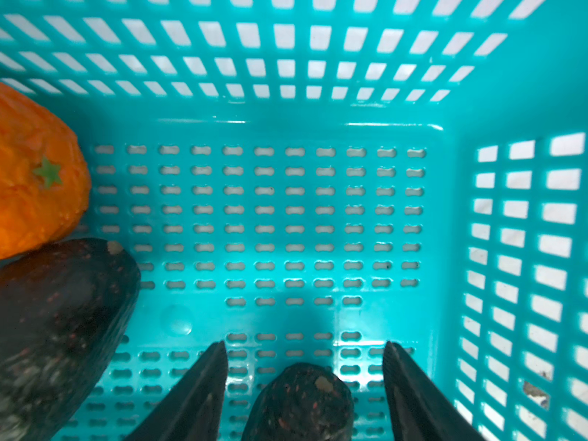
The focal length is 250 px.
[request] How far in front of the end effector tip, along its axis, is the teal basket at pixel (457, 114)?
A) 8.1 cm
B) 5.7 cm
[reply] B)
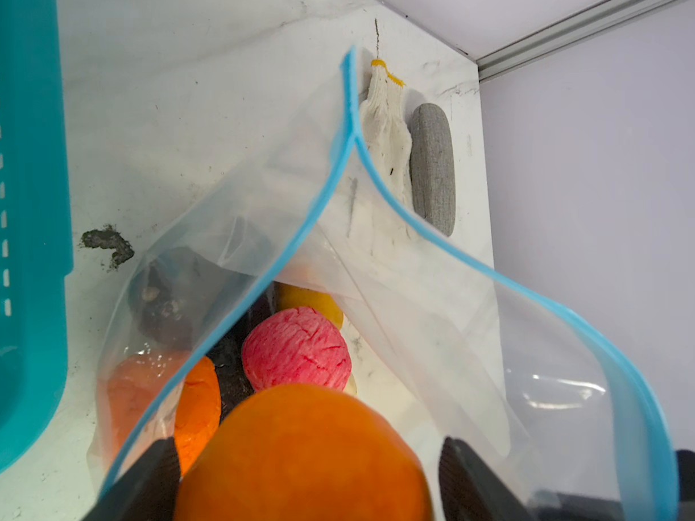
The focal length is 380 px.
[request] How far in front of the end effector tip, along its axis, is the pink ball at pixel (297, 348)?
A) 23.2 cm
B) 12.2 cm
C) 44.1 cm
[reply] B)
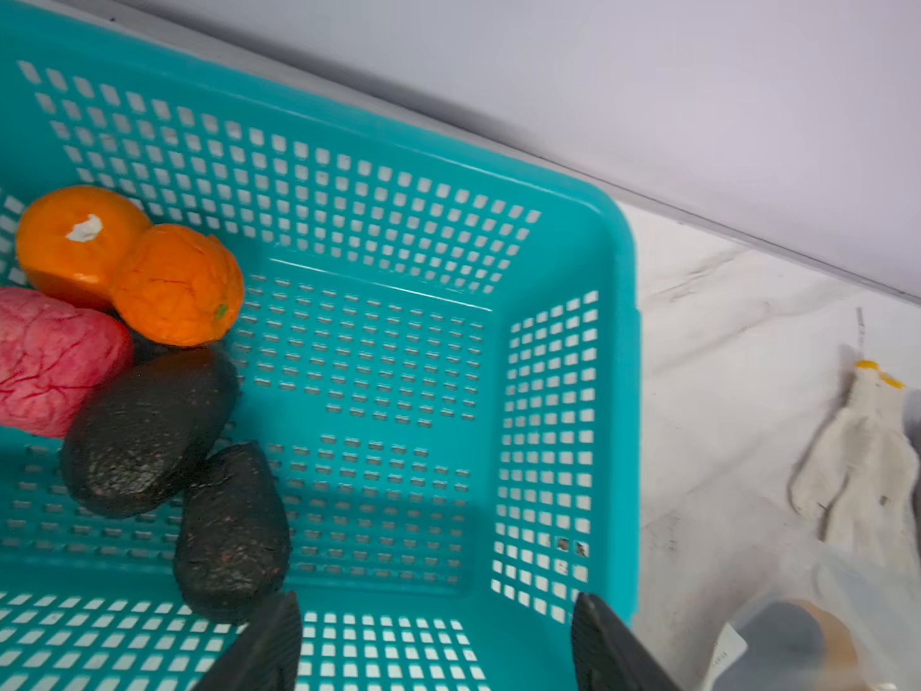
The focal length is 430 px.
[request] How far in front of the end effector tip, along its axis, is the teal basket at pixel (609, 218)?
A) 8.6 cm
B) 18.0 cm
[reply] B)
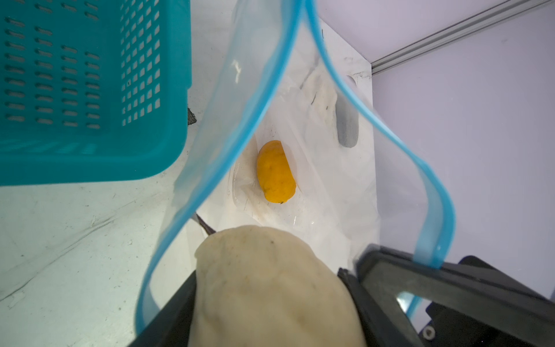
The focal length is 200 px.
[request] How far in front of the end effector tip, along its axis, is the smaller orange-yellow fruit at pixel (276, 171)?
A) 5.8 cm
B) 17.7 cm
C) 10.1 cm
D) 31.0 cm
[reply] B)
